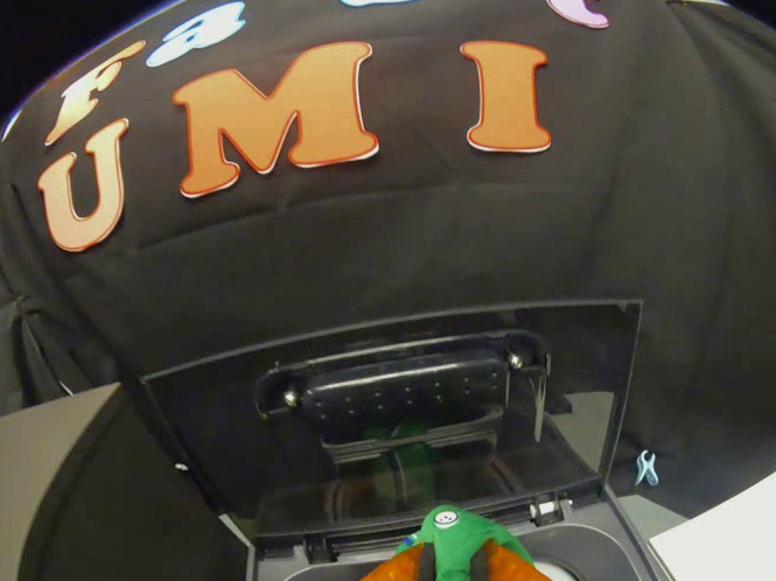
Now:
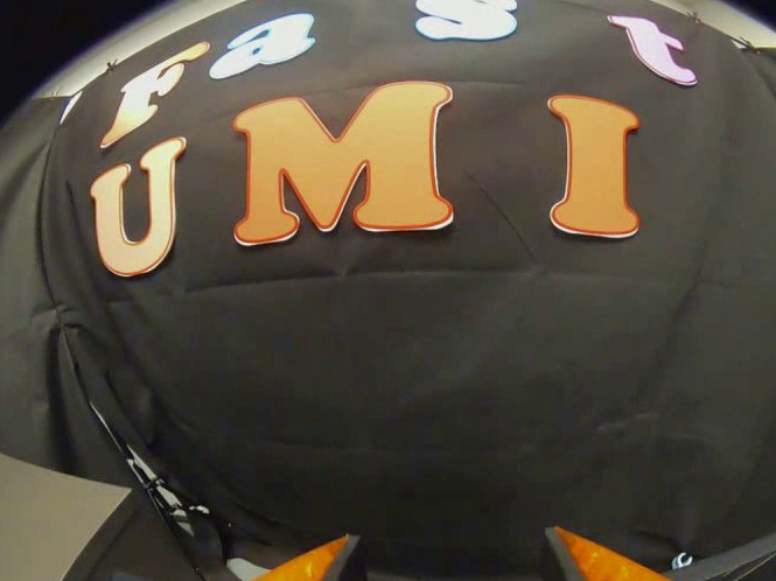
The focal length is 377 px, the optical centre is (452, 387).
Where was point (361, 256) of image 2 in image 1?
[298, 189]
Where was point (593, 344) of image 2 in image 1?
[518, 245]
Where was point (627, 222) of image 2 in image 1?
[539, 138]
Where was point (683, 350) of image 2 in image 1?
[606, 247]
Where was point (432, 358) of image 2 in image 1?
[372, 271]
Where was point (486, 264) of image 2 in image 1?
[411, 183]
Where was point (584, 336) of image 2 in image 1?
[509, 238]
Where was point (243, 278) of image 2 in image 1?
[190, 226]
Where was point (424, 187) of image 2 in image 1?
[350, 125]
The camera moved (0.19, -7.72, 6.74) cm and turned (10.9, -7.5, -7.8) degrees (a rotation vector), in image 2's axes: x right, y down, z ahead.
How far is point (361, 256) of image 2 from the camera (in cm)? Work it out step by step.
Same point in image 1: (298, 189)
Lens distortion: too large to triangulate
Depth: about 59.1 cm
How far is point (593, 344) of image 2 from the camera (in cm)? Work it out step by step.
Same point in image 1: (518, 245)
Lens distortion: too large to triangulate
Depth: about 67.1 cm
